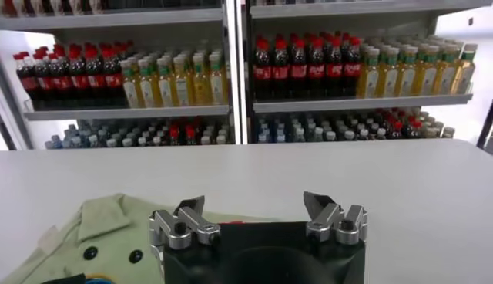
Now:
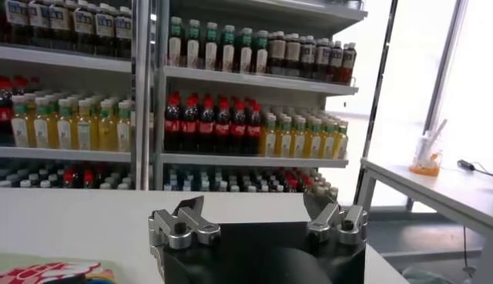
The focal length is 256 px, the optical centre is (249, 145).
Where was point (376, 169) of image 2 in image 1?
out of view
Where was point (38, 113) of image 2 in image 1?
[141, 75]
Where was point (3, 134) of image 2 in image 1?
[119, 98]
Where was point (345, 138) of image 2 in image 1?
[470, 66]
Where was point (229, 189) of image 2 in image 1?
[324, 136]
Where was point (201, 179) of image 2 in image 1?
[294, 127]
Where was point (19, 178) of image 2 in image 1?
[136, 136]
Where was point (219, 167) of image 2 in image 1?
[311, 113]
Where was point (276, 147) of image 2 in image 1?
[379, 85]
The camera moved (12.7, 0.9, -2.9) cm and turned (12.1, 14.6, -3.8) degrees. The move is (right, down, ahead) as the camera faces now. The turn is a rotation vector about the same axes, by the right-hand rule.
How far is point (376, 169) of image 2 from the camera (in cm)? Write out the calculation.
In image 1: out of view, so can't triangulate
Depth ~ 100.1 cm
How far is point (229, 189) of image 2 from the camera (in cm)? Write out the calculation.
In image 1: (324, 136)
Lens distortion: small
Without the rotation = (324, 136) rotated by (-12.1, -14.6, 3.8) degrees = (256, 193)
Shift in x = 256 - 229 = 27 px
Pixels from centre = 256 - 249 = 7 px
Depth = (focal length * move right - pixels from centre * move ahead) / shift = (256 * 12.7 - 7 * (-2.9)) / 27 = (3251.2 - (-20.3)) / 27 = 3271.5 / 27 = 121.2 cm
